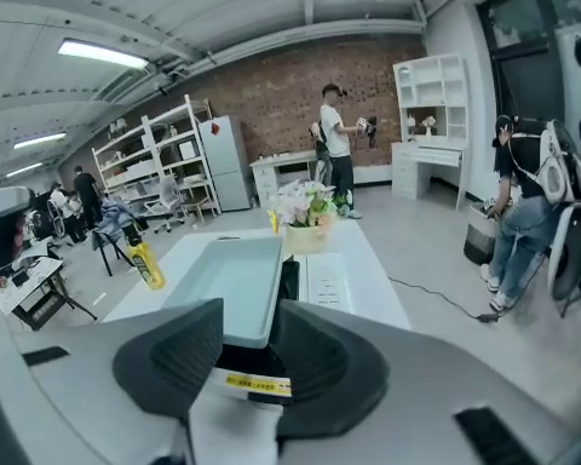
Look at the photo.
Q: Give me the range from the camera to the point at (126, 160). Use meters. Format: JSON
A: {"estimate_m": 2.729}
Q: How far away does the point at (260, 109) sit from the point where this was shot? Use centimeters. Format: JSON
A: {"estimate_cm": 266.2}
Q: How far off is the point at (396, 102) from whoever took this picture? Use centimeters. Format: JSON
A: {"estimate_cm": 244.4}
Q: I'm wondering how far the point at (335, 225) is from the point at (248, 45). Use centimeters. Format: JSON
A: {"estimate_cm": 299.1}
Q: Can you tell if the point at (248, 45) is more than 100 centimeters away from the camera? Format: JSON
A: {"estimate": true}
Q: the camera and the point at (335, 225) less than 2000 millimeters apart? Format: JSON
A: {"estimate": true}
